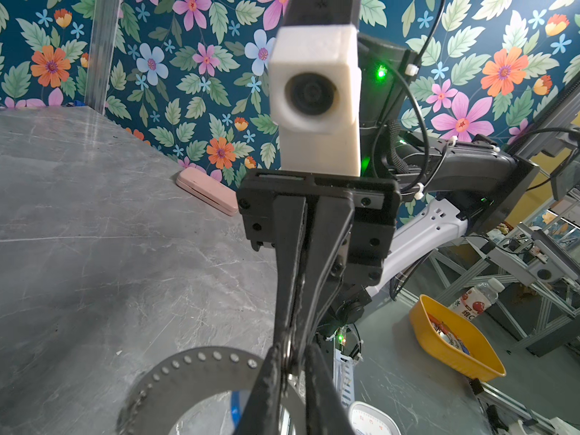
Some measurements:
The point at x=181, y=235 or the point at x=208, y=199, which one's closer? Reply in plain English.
Weighing the point at x=208, y=199 against the point at x=181, y=235 for camera distance, the nearer is the point at x=181, y=235.
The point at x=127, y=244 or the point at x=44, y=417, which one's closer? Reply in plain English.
Weighing the point at x=44, y=417 against the point at x=127, y=244 for camera distance, the nearer is the point at x=44, y=417.
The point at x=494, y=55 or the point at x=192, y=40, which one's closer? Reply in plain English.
Weighing the point at x=192, y=40 against the point at x=494, y=55 for camera distance, the nearer is the point at x=494, y=55.
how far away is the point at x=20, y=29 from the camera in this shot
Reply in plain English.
The z-distance from the camera to the point at x=20, y=29 is 495 mm.
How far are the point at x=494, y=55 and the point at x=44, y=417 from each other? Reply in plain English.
The estimated distance from the point at x=44, y=417 to the point at x=494, y=55 is 895 mm.
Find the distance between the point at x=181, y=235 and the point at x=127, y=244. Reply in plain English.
Measured in 3D, the distance from the point at x=181, y=235 to the point at x=127, y=244 is 98 mm.
